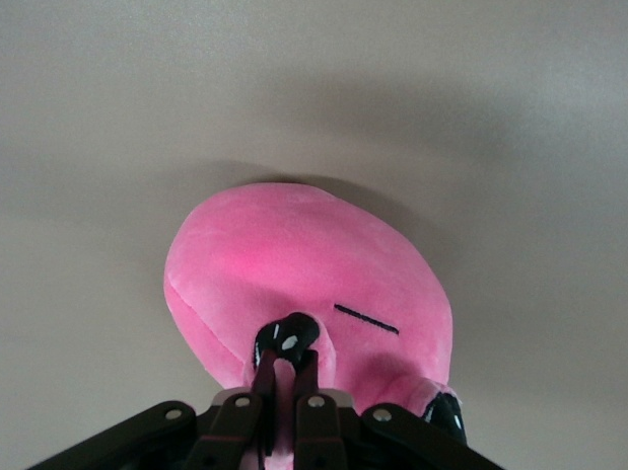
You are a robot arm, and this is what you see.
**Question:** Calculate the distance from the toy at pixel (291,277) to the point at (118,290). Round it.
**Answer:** 0.20m

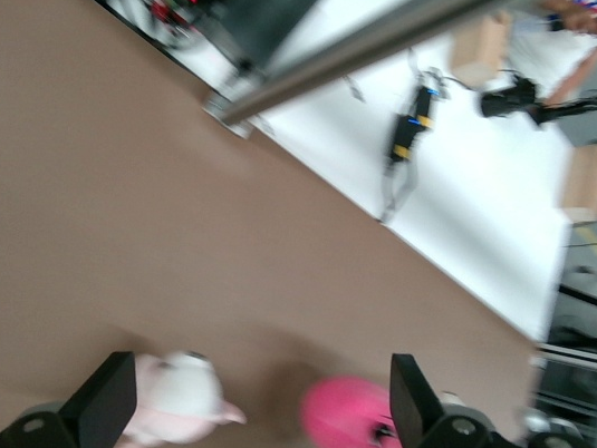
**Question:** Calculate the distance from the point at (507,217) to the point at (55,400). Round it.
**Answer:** 1.21m

